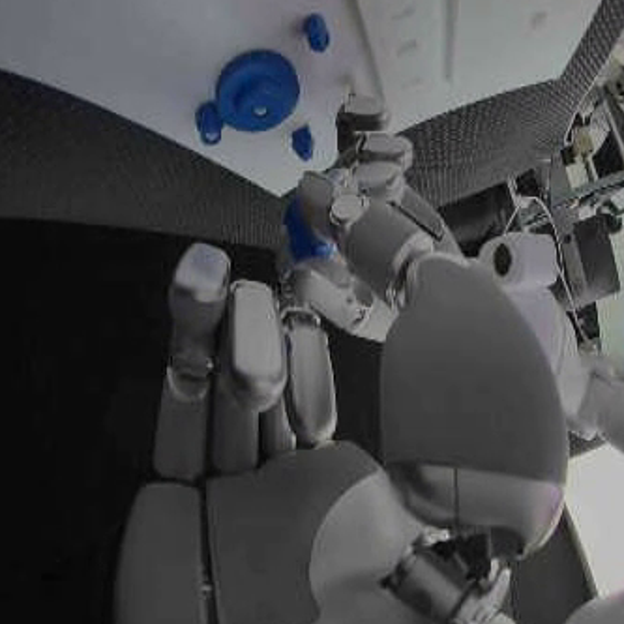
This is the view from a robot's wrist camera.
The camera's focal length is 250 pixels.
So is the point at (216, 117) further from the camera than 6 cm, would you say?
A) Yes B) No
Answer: A)
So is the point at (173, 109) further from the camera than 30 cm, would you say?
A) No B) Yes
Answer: A)
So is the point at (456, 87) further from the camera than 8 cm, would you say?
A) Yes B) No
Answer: A)
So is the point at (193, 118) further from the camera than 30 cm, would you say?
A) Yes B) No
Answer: B)
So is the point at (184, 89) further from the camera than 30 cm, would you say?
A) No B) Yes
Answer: A)
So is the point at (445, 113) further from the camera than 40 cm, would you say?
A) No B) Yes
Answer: A)
